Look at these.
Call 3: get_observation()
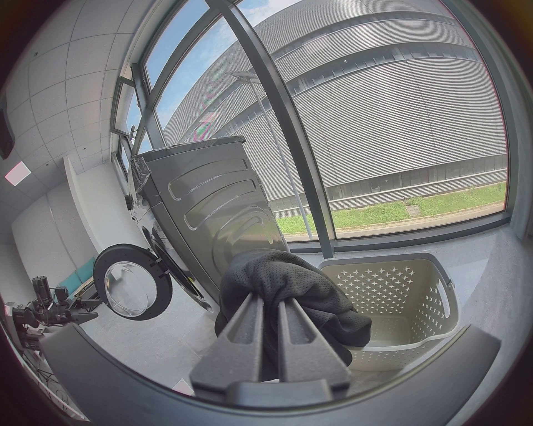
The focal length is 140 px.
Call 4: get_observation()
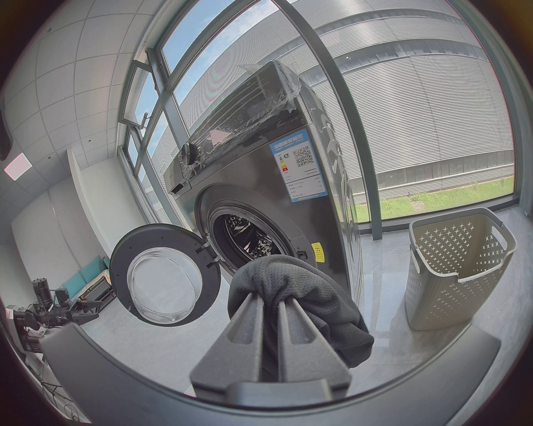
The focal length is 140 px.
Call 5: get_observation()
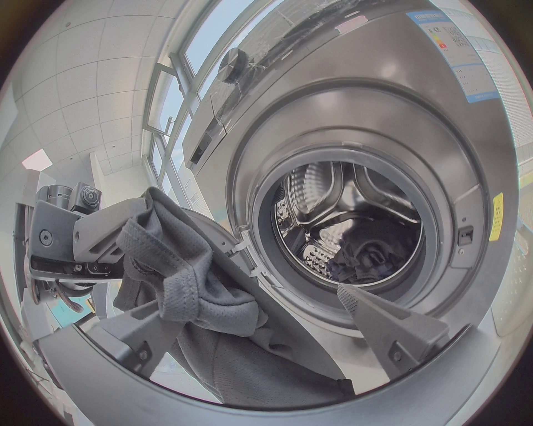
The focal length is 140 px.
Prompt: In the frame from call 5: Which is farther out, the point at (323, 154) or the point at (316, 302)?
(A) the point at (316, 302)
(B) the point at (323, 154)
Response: A

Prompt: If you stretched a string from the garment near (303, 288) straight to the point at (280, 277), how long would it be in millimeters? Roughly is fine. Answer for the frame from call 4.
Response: 15 mm

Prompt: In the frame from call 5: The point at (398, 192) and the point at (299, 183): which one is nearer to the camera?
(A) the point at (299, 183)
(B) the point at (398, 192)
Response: B

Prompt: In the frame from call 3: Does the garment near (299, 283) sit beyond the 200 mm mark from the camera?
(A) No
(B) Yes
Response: A

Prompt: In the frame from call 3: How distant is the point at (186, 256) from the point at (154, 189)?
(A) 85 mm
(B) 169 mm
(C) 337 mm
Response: B

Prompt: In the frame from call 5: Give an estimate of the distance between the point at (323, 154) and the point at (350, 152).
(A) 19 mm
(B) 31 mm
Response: B

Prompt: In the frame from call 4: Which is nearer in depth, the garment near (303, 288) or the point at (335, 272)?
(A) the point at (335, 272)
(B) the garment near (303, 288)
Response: B

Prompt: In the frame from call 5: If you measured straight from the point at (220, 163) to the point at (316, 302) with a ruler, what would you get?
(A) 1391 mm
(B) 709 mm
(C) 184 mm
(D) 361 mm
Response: D

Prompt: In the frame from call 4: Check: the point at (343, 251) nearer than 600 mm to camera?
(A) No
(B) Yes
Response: B

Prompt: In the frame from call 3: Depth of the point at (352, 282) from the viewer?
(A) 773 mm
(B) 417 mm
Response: B

